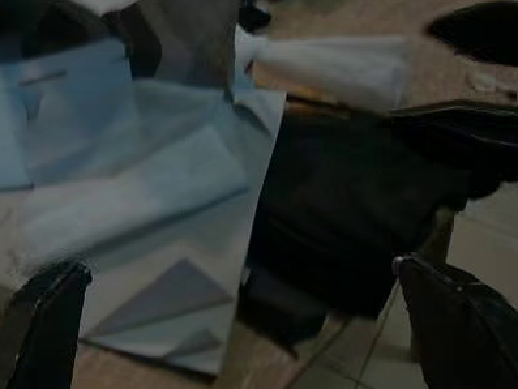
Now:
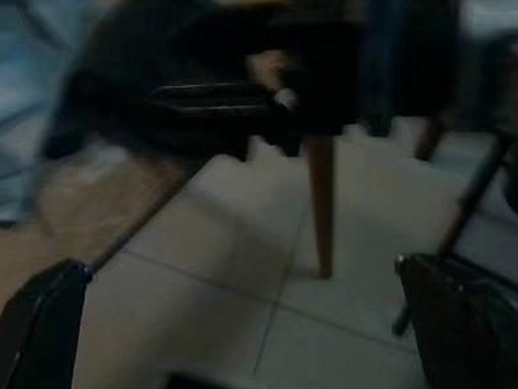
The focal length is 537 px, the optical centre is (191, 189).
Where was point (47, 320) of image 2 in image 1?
on the gripper
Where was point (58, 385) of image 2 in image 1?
on the gripper
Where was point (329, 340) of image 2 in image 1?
out of view
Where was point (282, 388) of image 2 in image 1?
out of view
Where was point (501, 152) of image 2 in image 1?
out of view
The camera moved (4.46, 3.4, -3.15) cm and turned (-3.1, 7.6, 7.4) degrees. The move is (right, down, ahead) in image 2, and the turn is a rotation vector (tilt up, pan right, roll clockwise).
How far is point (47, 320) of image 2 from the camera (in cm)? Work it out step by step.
Same point in image 1: it moves with the camera, so can't triangulate
Depth: about 8.5 cm
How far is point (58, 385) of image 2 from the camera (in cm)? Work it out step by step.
Same point in image 1: it moves with the camera, so can't triangulate
Depth: about 8.8 cm
